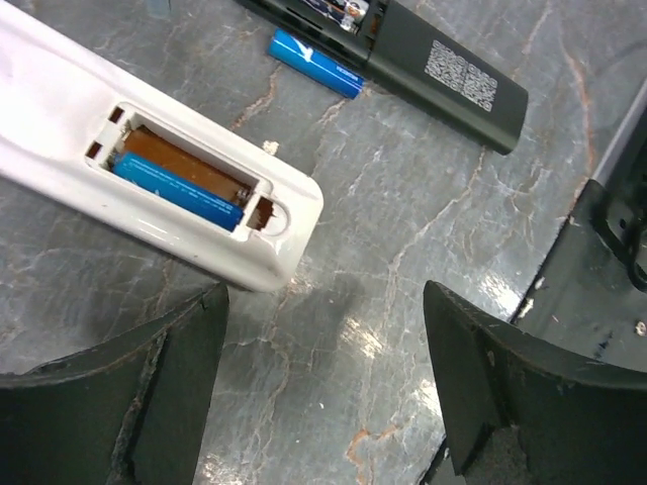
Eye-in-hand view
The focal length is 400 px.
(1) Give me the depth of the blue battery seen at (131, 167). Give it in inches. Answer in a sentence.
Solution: Seen from the camera, the blue battery seen at (131, 167) lies at a depth of 5.0 inches.
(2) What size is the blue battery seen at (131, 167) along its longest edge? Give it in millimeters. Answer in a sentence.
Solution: Along its longest axis, the blue battery seen at (131, 167) measures 43 millimeters.
